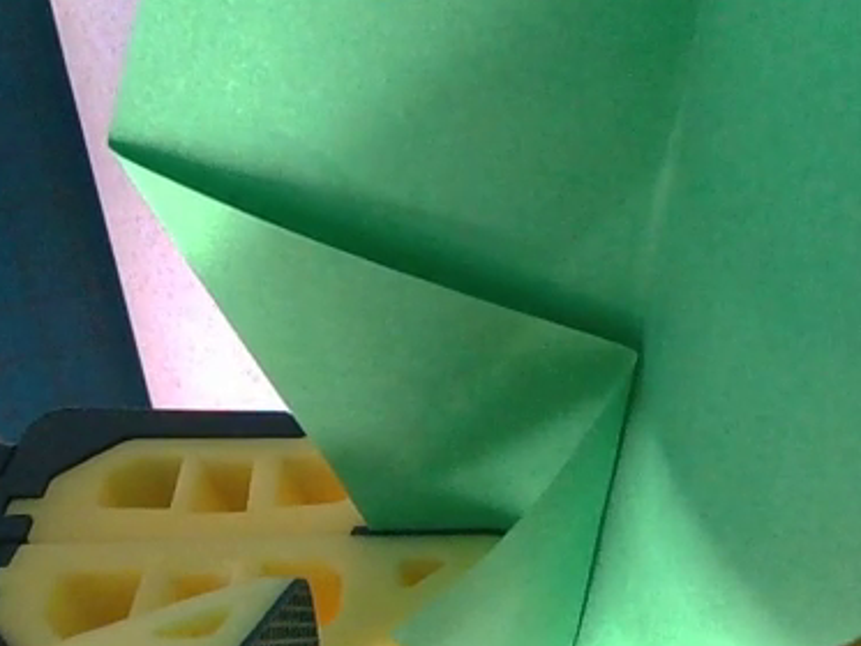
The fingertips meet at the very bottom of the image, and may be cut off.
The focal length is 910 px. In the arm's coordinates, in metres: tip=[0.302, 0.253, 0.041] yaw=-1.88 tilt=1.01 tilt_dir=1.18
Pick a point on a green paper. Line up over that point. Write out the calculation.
Green paper: pixel (469, 72)
Spot straight below the gripper: (621, 582)
Gap right in the picture ~ -0.011 m
Gap up in the picture ~ 0.054 m
Picture right, in the arm's axes = (cos(yaw), sin(yaw)) = (cos(-1.88), sin(-1.88)) = (-0.304, -0.953)
Picture up, in the arm's axes = (-sin(yaw), cos(yaw)) = (0.953, -0.304)
Move = gap right * picture right + gap up * picture up = -0.011 * (-0.304, -0.953) + 0.054 * (0.953, -0.304) = (0.055, -0.006) m
New position = tip + move = (0.302, 0.253) + (0.055, -0.006) = (0.357, 0.247) m
Distance to move = sqrt(0.055**2 + (-0.006)**2) = 0.055 m
Lined up to begin with (within 0.02 m)? 0.055 >= 0.02, so no
